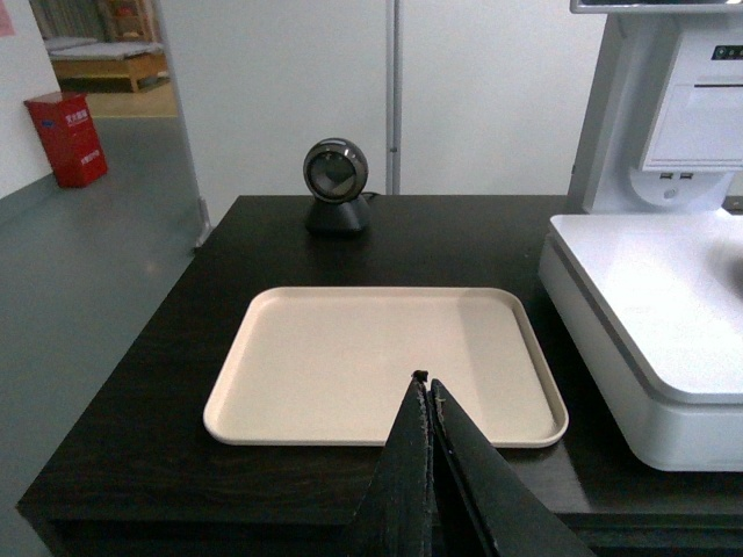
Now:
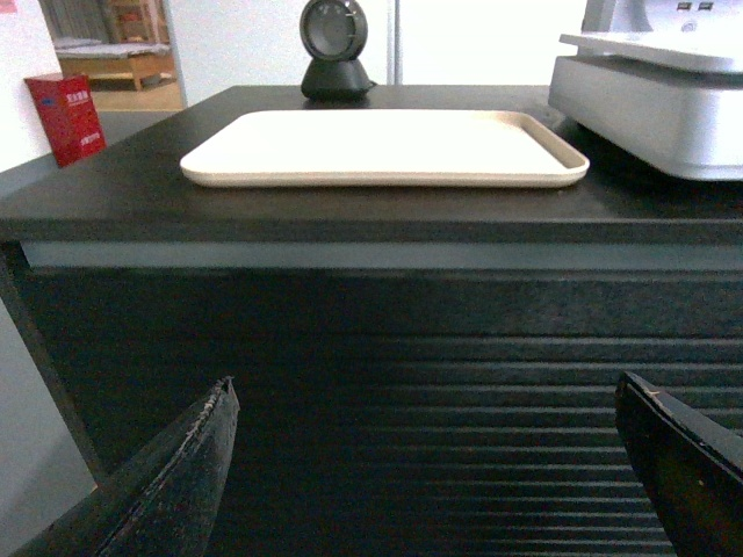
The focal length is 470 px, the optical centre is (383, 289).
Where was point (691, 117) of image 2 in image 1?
[654, 428]
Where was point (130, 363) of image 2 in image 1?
out of view
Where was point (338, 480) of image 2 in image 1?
out of view
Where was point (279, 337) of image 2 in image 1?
out of view
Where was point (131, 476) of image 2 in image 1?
on the gripper
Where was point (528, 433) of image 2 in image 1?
out of view
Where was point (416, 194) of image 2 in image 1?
hidden
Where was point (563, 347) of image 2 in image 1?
out of view
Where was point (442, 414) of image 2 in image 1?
out of view
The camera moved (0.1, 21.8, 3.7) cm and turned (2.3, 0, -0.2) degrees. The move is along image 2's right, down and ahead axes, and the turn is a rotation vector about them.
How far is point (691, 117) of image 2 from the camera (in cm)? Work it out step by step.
In image 1: (654, 428)
Lens distortion: small
Corrected for the turn = (654, 428) rotated by (-2.3, 0, 0.2) degrees = (657, 450)
Shift in y = 450 - 117 = 333 px
Pixels from centre = 450 - 289 = 161 px
Depth = (focal length × move down - pixels from centre × move ahead) / shift = (470 × 21.8 - 161 × 3.7) / 333 = (10246 - 595.7) / 333 = 9650.3 / 333 = 29.0 cm
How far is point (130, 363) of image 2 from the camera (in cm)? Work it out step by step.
In image 1: out of view, so can't triangulate
Estimated depth ≈ 34.6 cm
